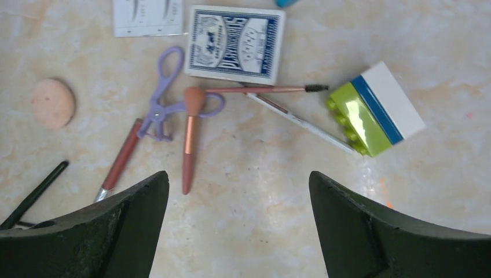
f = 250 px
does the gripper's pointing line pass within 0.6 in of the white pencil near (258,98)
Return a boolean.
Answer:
False
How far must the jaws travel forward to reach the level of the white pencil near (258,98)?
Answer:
0.11 m ahead.
